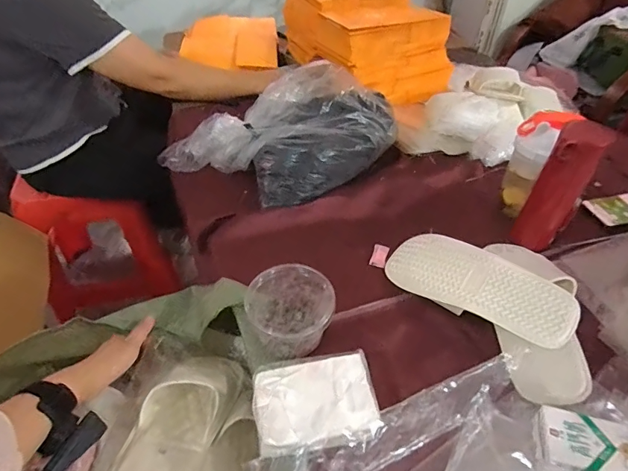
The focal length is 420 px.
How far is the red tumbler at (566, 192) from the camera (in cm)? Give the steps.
Edges: (595, 122), (525, 248)
True span across the view ≈ 22.5 cm
Span in pixels = √((595 − 525)² + (248 − 122)²) = 144 px
Depth = focal length × true span ÷ span in pixels = 420 × 22.5 ÷ 144 = 65.6 cm
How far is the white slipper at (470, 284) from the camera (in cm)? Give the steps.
Edges: (394, 251), (577, 327)
True span across the view ≈ 29.0 cm
Span in pixels = √((577 − 394)² + (327 − 251)²) = 198 px
Depth = focal length × true span ÷ span in pixels = 420 × 29.0 ÷ 198 = 61.5 cm
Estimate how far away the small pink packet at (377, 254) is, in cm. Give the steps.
Edges: (382, 245), (375, 267)
True span across the view ≈ 3.8 cm
Span in pixels = √((382 − 375)² + (267 − 245)²) = 23 px
Depth = focal length × true span ÷ span in pixels = 420 × 3.8 ÷ 23 = 69.4 cm
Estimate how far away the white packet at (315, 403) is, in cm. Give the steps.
Edges: (253, 415), (373, 388)
True span across the view ≈ 13.9 cm
Span in pixels = √((373 − 253)² + (415 − 388)²) = 123 px
Depth = focal length × true span ÷ span in pixels = 420 × 13.9 ÷ 123 = 47.5 cm
